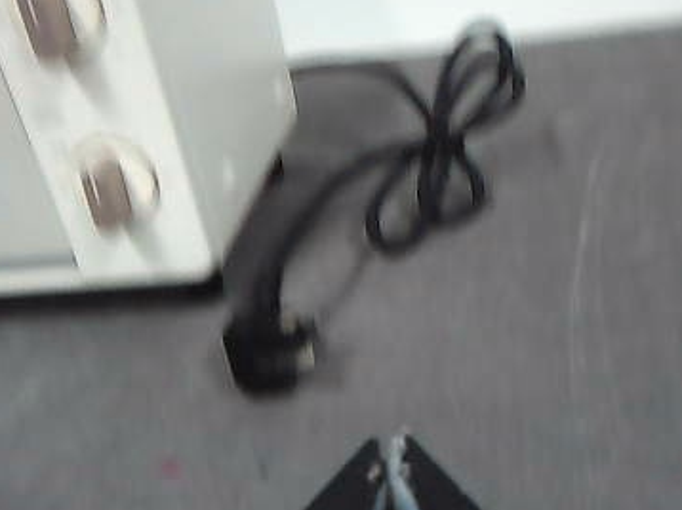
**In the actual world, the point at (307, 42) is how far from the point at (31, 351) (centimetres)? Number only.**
42.6

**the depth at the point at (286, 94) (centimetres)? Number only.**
54.6

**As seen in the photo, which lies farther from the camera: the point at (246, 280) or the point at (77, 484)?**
point at (246, 280)

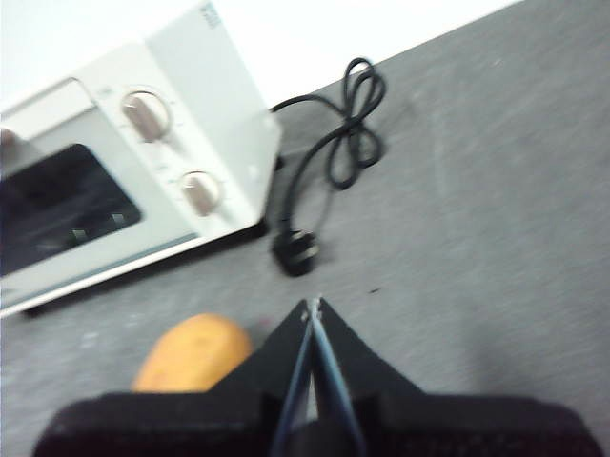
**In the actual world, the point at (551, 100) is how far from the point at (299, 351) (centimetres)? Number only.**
40.3

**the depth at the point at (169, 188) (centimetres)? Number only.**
38.0

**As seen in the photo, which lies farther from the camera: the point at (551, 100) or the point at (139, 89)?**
point at (551, 100)

